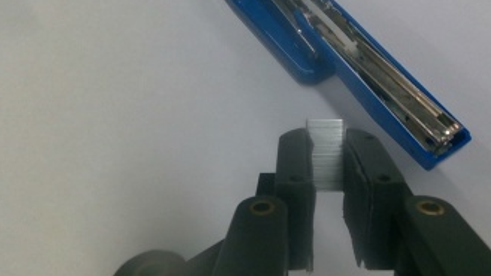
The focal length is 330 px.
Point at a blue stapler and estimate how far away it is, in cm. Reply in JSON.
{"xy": [317, 41], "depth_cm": 17.8}
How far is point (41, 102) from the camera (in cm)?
20.1
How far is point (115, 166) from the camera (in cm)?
18.1
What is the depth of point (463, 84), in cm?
19.6
